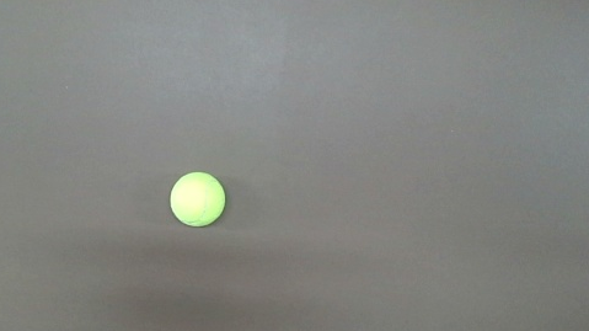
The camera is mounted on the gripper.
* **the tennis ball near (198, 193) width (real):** 6.5 cm
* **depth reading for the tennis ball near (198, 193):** 56.2 cm
